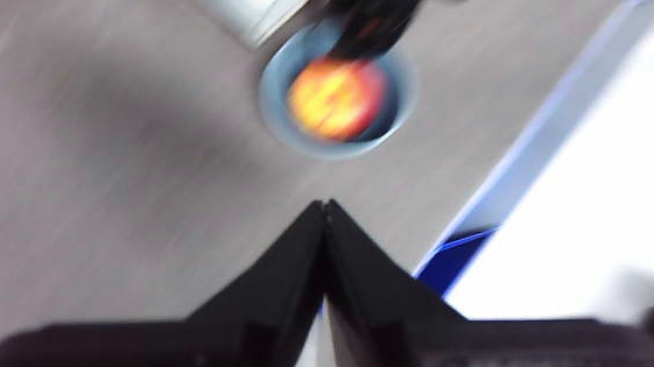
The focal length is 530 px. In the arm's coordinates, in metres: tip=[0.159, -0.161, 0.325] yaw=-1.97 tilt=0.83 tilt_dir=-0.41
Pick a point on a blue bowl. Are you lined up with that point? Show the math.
Blue bowl: pixel (310, 42)
Spot straight below the gripper: (319, 328)
Error right in the picture ≈ -0.008 m
Error up in the picture ≈ 0.229 m
Picture right, in the arm's axes = (cos(yaw), sin(yaw)) = (cos(-1.97), sin(-1.97)) = (-0.389, -0.921)
Picture up, in the arm's axes = (-sin(yaw), cos(yaw)) = (0.921, -0.389)
Move = error right × picture right + error up × picture up = -0.008 × (-0.389, -0.921) + 0.229 × (0.921, -0.389) = (0.214, -0.082) m
New position = tip + move = (0.159, -0.161) + (0.214, -0.082) = (0.373, -0.243) m
Length of the move = √(0.214² + (-0.082)²) = 0.229 m
Lined up (within 0.02 m)? 0.229 ≥ 0.02, so no
